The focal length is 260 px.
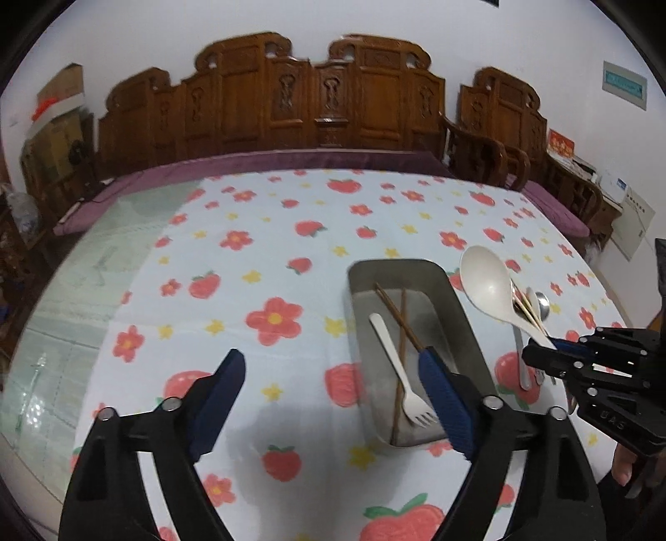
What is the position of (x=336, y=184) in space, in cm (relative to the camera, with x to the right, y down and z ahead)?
(0.8, -22.9, 56.8)

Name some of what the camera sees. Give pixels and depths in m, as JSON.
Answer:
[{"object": "white fork", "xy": [400, 371], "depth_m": 0.250}, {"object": "grey metal tray", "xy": [462, 321], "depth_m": 0.251}, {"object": "strawberry-and-flower tablecloth", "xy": [258, 258], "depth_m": 0.379}]

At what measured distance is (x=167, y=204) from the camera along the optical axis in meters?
0.52

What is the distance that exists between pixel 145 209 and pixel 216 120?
0.83m

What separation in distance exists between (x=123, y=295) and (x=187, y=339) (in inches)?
6.99

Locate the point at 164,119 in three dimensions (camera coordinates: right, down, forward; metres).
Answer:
(-0.932, -0.907, 0.971)

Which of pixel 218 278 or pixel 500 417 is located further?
pixel 218 278

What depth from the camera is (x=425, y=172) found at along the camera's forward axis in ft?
3.15

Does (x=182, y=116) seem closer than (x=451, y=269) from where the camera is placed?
No

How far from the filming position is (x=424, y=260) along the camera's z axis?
0.30 m

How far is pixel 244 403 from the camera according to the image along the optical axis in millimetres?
227

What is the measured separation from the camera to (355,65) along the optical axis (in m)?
0.92

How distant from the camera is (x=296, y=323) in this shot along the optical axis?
0.30 meters

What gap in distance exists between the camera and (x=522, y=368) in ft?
0.82

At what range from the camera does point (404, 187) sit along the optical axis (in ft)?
1.92

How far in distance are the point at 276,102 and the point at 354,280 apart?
1.17 metres

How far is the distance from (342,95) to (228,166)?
650 millimetres

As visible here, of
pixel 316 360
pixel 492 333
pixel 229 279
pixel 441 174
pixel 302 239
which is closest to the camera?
pixel 316 360
